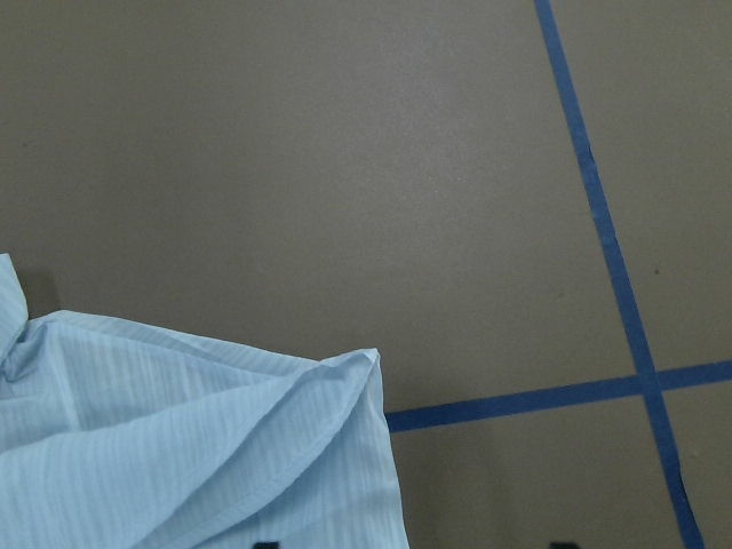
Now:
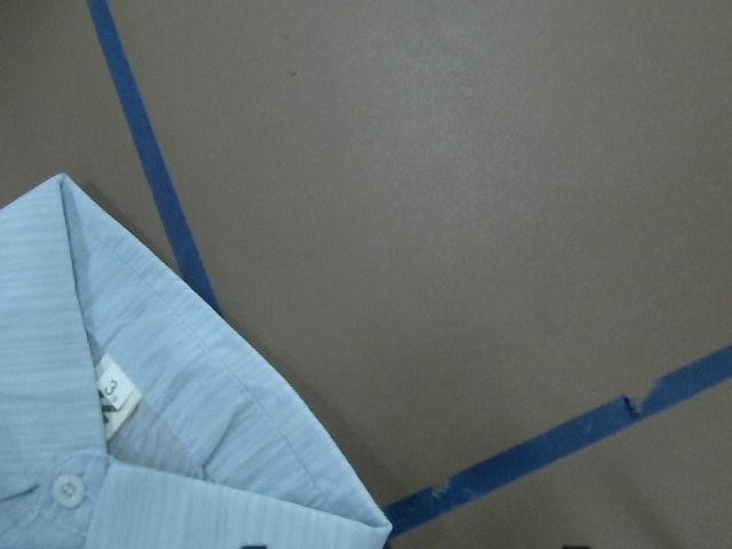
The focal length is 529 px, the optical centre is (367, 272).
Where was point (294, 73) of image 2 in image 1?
[28, 143]
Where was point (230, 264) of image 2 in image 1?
out of view
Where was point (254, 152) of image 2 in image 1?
out of view
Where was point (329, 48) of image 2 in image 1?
[62, 132]
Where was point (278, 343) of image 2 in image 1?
out of view
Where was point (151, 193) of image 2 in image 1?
out of view
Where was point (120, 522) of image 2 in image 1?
out of view
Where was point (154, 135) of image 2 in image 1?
out of view
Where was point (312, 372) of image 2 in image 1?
out of view
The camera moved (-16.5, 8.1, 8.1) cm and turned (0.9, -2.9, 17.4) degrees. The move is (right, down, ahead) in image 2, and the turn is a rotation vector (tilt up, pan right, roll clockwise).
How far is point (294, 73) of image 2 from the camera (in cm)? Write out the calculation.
Match in image 1: (28, 143)
Lens distortion: small
Corrected for the turn = (28, 143) rotated by (-0.9, 2.9, -17.4) degrees = (44, 255)
Parallax in x = 44 - 294 = -250 px
Pixels from centre = 44 - 367 = -323 px
Depth = (focal length × move right - pixels from centre × move ahead) / parallax = (529 × (-16.5) - (-323) × 8.1) / (-250) = (-8728.5 - (-2616.3)) / (-250) = -6112.2 / (-250) = 24.4 cm
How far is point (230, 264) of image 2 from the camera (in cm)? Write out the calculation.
Match in image 1: out of view, so can't triangulate
Depth by eye ≈ 22.0 cm
